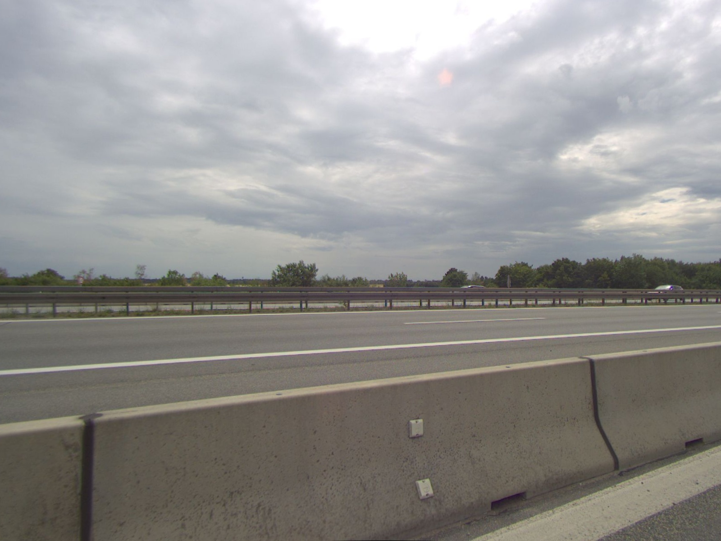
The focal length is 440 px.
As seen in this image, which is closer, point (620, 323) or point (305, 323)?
point (305, 323)

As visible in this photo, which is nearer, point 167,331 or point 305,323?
point 167,331

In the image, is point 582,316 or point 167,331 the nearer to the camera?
point 167,331

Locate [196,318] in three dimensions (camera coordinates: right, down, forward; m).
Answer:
(-4.79, 1.34, 13.31)

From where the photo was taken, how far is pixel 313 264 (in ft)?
174

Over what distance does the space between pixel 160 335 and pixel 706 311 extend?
20.8 metres

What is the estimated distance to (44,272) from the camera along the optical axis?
5275 centimetres

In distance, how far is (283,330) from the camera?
35.8ft

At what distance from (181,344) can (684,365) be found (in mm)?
8084

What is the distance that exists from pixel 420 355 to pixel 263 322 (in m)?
6.01

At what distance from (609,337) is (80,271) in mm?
51398

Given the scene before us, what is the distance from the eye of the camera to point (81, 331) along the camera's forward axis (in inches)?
405

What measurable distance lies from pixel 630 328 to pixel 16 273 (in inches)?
2378

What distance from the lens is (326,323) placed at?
12.6m

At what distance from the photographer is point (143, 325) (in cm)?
1157

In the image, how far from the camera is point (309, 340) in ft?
31.4

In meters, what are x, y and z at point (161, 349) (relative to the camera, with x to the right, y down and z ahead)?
(-3.60, 1.37, 8.30)

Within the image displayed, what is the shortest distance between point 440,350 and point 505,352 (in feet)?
4.00

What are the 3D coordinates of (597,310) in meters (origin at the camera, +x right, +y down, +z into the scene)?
(9.92, 1.61, 17.97)

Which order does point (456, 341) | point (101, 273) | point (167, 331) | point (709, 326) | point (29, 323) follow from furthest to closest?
point (101, 273)
point (709, 326)
point (29, 323)
point (167, 331)
point (456, 341)

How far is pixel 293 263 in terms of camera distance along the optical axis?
52.5m

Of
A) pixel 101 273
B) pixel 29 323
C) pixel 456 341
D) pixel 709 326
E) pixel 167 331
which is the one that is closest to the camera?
pixel 456 341

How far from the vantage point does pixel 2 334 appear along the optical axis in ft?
32.5
